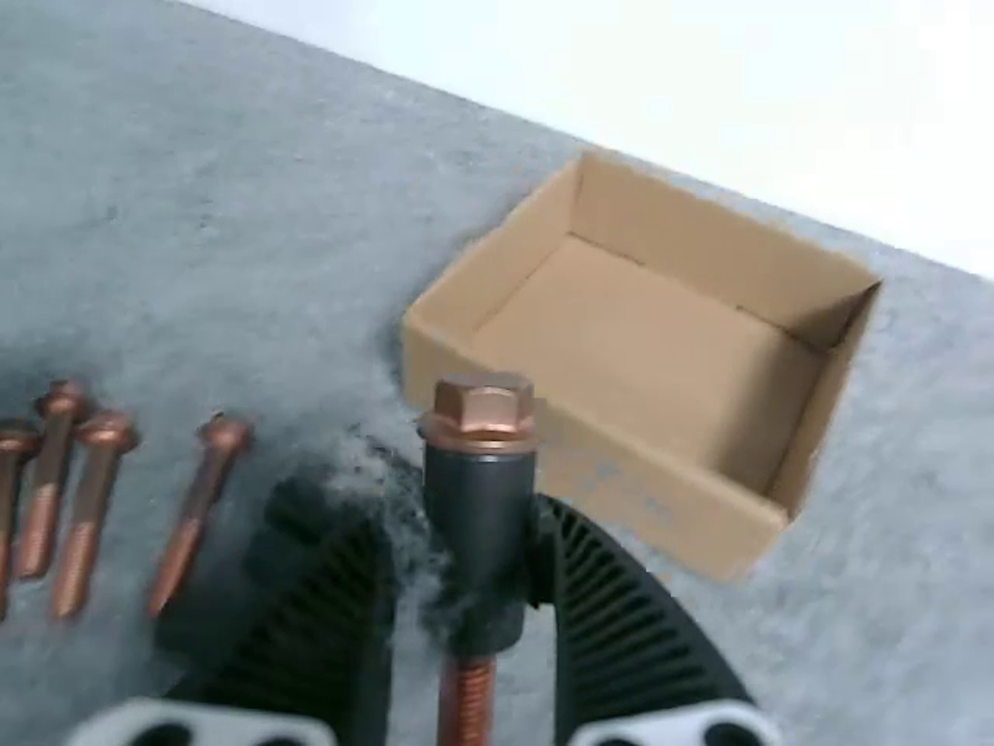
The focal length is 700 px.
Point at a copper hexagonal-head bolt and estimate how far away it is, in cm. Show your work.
Location: (485, 412)
Edge pixels: (477, 376), (477, 453)
Apparent span = 453 − 376 = 77 px
Physical span ≈ 1.3 cm
Depth = focal length × physical span / apparent span = 700 × 1.3 / 77 = 11.8 cm
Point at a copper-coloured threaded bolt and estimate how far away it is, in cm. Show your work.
Location: (64, 407)
Edge pixels: (18, 575), (69, 381)
Apparent span = √((69 − 18)² + (575 − 381)²) = 201 px
Physical span ≈ 7.5 cm
Depth = focal length × physical span / apparent span = 700 × 7.5 / 201 = 26.1 cm
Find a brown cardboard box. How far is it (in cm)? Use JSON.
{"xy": [681, 333], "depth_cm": 34.7}
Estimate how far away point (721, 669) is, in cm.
8.5
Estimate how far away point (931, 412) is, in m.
0.33
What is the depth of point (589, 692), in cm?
8.4
